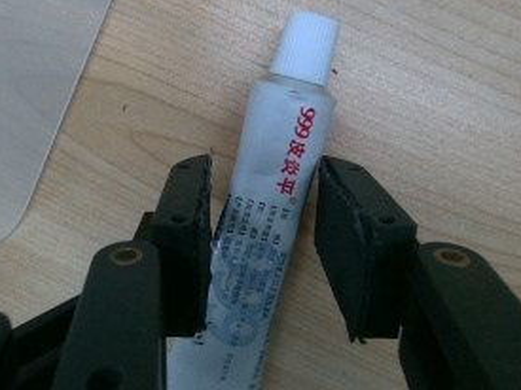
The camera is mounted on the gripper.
Q: Estimate the camera's range to the small white tube.
A: 94 millimetres.
Q: I need the width of the white cap.
A: 12 millimetres.
Q: What is the distance between the camera and the white cap?
A: 89 millimetres.
